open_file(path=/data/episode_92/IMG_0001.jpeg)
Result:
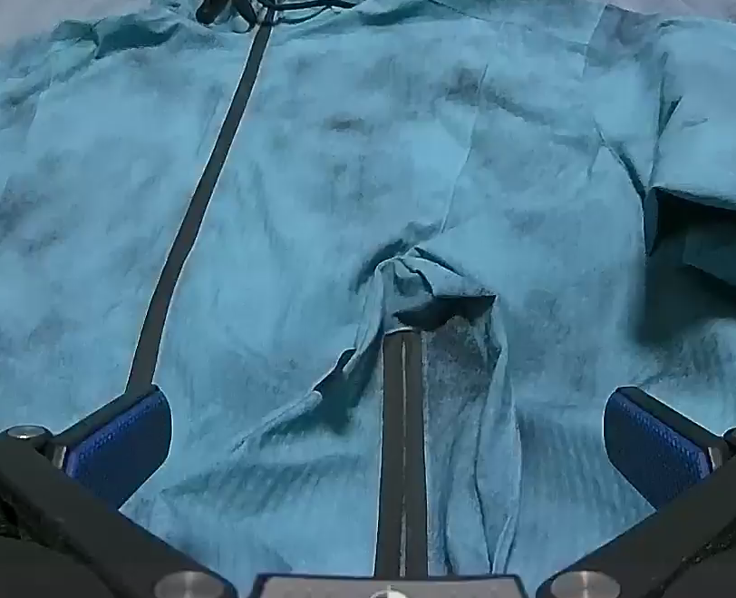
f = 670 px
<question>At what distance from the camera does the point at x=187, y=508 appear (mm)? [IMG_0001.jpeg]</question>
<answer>From where the picture was taken, the point at x=187, y=508 is about 251 millimetres away.</answer>
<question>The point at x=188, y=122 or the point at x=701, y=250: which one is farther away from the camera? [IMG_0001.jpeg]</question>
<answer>Of the pair the point at x=188, y=122 and the point at x=701, y=250, the one farther out is the point at x=188, y=122.</answer>
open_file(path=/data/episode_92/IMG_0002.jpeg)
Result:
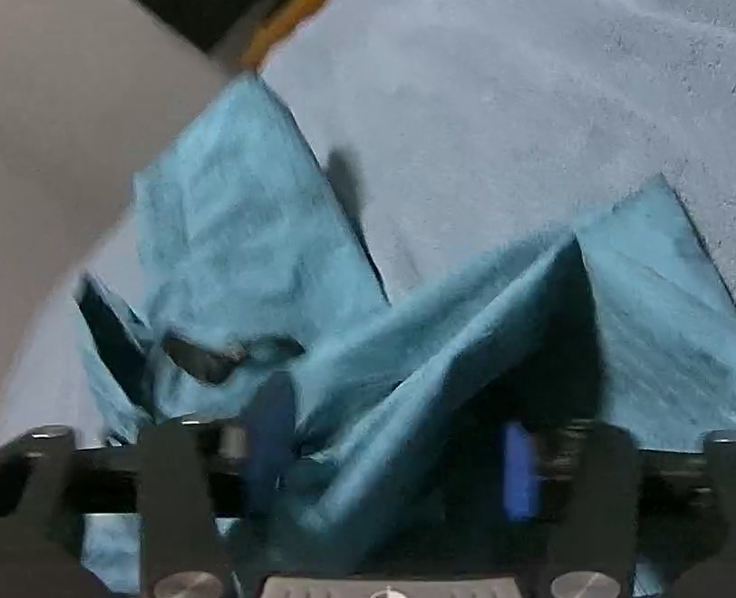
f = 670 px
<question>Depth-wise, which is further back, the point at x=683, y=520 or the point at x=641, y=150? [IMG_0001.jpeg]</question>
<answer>Of the point at x=683, y=520 and the point at x=641, y=150, the one farther from the camera is the point at x=641, y=150.</answer>
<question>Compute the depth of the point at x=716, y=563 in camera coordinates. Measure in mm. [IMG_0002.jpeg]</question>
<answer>In camera coordinates, the point at x=716, y=563 has a depth of 60 millimetres.</answer>
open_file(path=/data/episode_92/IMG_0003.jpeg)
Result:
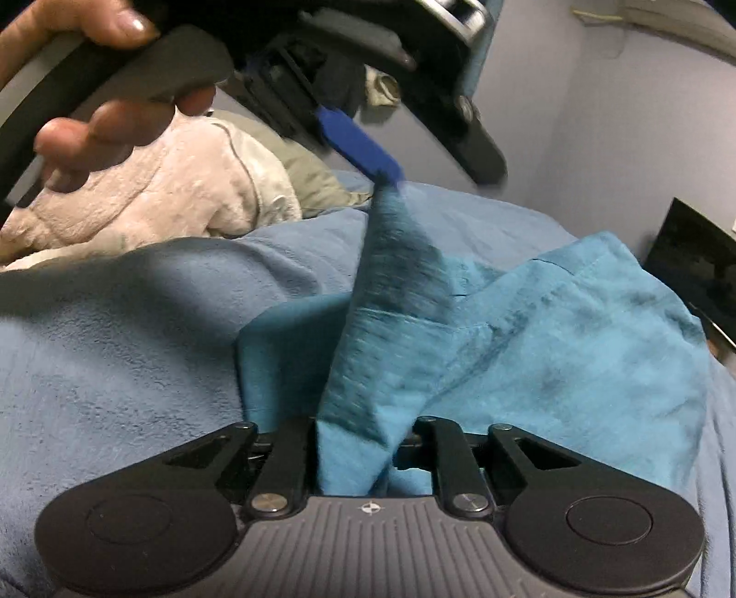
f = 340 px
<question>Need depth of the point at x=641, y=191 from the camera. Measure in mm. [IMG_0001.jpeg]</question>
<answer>The depth of the point at x=641, y=191 is 314 millimetres.</answer>
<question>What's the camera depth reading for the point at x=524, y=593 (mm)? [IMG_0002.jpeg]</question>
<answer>The range from the camera to the point at x=524, y=593 is 64 millimetres.</answer>
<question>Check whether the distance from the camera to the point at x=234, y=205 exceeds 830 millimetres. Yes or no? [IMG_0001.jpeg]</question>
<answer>No.</answer>
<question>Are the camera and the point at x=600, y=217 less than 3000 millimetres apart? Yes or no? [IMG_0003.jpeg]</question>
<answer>Yes.</answer>
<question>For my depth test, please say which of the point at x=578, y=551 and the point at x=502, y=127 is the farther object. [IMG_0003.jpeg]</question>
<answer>Of the point at x=578, y=551 and the point at x=502, y=127, the one farther from the camera is the point at x=502, y=127.</answer>
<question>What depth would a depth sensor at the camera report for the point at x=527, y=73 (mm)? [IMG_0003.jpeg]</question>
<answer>Judging by eye, the point at x=527, y=73 is 1722 millimetres from the camera.</answer>
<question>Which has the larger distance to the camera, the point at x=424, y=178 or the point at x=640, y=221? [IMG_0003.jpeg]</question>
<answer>In terms of distance to the camera, between the point at x=424, y=178 and the point at x=640, y=221 the larger belongs to the point at x=424, y=178.</answer>
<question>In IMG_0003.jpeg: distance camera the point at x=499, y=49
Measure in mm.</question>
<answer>In camera coordinates, the point at x=499, y=49 has a depth of 1601 millimetres.</answer>
